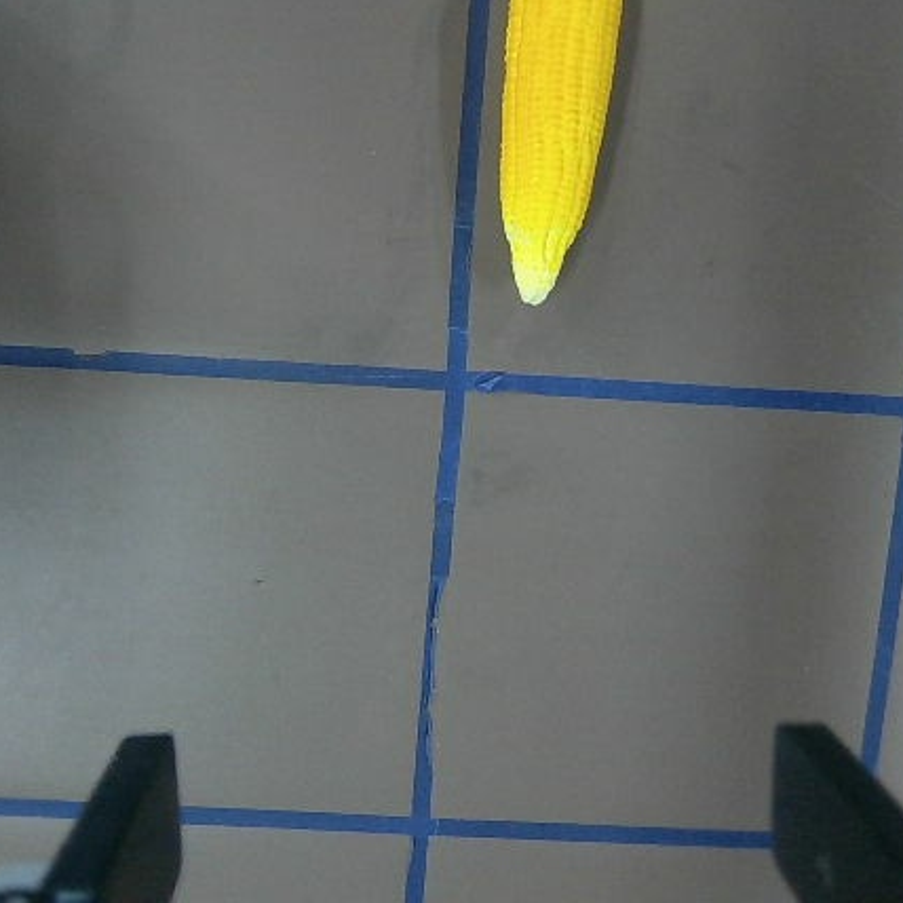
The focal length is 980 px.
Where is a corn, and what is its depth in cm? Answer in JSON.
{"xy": [562, 81], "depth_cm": 43.3}
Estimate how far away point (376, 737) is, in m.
0.515
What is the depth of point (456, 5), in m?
0.469
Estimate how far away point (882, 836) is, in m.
0.113
